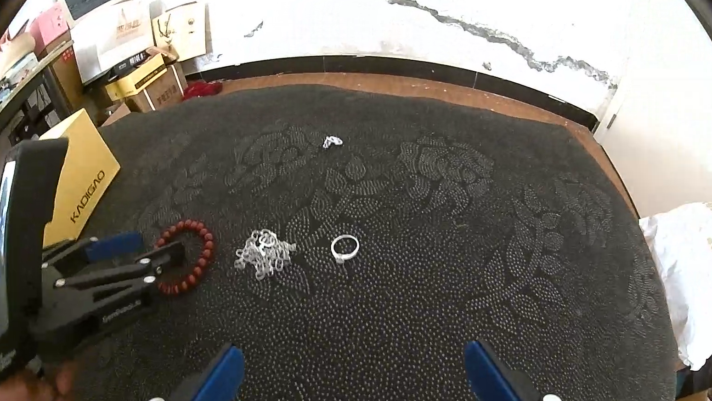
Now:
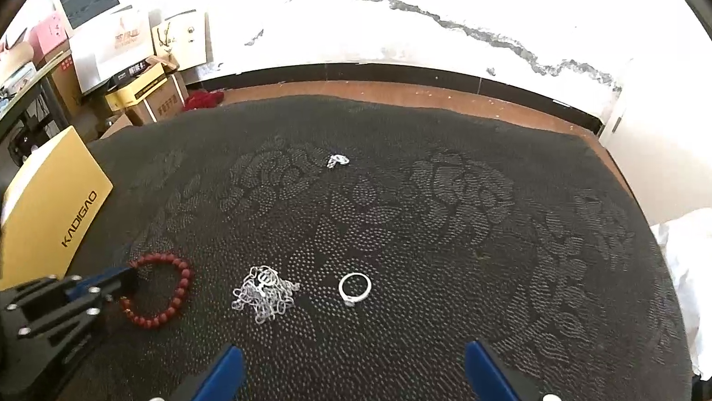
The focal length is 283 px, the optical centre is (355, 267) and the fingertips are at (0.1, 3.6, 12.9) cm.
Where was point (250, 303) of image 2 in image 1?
[251, 262]
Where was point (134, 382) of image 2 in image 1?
[142, 348]
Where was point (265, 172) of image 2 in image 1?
[266, 151]
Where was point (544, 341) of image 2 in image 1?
[520, 301]
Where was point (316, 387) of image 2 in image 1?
[308, 333]
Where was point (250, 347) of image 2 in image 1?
[250, 300]
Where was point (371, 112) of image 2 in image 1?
[365, 100]
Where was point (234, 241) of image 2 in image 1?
[237, 210]
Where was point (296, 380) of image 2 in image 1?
[291, 328]
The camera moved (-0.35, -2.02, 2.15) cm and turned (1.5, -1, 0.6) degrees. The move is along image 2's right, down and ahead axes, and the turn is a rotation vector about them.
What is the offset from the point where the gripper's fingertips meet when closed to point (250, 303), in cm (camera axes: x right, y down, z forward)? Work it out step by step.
Match in image 1: (251, 262)
Lens distortion: small
With the camera's turn undone = (251, 262) rotated by (-1.5, 1, -0.6) degrees = (257, 270)
Shift in y = 270 − 303 = -33 px
Pixels from centre = 270 − 267 = 3 px
Depth = (focal length × move down − pixels from centre × move ahead) ÷ shift = (283 × (-2.02) − 3 × 2.15) ÷ (-33) = (-571.66 − 6.45) ÷ (-33) = -578.11 ÷ (-33) = 17.5 cm
Right of the camera ≈ -6.9 cm
Down from the camera ≈ 2.4 cm
From the fingertips = (right, down, depth) − fingertips = (-6.9, 2.4, 17.5) − (0.1, 3.6, 12.9) = (-7.0, -1.2, 4.6) cm
If I closed now, would that point be between the fingertips? no
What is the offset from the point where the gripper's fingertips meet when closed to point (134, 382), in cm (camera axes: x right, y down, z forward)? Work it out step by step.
Match in image 1: (142, 348)
Lens distortion: too large to triangulate
Depth ≈ 13.8 cm
Right of the camera ≈ -15.3 cm
Down from the camera ≈ 8.0 cm
From the fingertips = (right, down, depth) − fingertips = (-15.3, 8.0, 13.8) − (0.1, 3.6, 12.9) = (-15.4, 4.4, 0.9) cm
If I closed now, would that point be between the fingertips? no
